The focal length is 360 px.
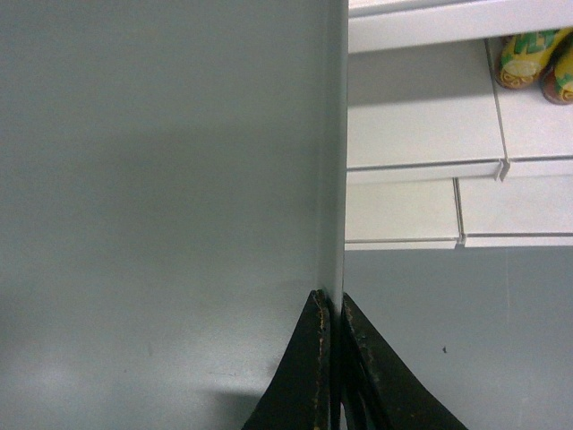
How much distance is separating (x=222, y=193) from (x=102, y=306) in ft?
0.180

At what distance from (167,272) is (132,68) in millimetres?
82

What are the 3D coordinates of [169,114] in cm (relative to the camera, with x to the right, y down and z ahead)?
(-4.5, -4.0, 13.2)

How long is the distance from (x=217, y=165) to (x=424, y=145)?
509mm

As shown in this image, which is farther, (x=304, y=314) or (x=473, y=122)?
(x=473, y=122)

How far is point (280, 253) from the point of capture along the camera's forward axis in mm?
110

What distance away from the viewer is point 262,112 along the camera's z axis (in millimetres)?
124

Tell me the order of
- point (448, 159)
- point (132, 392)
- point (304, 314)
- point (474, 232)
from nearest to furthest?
point (304, 314)
point (132, 392)
point (448, 159)
point (474, 232)

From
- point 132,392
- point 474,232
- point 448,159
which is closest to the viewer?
point 132,392

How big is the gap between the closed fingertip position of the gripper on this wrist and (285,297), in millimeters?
12

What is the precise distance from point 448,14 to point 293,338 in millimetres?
298

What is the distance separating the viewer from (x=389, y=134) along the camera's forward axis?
578mm

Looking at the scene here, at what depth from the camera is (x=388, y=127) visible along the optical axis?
1.907 ft

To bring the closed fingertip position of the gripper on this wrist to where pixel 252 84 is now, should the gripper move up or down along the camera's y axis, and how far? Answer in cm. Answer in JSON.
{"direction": "up", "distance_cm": 7.2}

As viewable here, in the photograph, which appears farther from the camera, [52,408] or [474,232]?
[474,232]

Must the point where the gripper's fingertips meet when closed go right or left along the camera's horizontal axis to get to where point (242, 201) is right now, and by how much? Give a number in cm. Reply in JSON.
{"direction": "left", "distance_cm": 2.6}

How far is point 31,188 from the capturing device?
13.6 centimetres

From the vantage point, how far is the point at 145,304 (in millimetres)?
116

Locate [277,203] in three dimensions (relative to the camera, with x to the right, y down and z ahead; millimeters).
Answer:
(-5, -6, 115)

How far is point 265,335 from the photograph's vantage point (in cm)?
10.5

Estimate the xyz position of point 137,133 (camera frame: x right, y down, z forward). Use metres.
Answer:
(-0.058, -0.032, 0.132)

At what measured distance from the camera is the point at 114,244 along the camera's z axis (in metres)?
0.124

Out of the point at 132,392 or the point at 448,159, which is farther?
the point at 448,159

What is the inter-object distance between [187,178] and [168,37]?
0.195 feet

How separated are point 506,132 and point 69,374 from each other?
2.040 ft

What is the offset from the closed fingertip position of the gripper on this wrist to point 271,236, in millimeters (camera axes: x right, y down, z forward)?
(-16, -18, 11)

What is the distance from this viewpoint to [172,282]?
116 millimetres
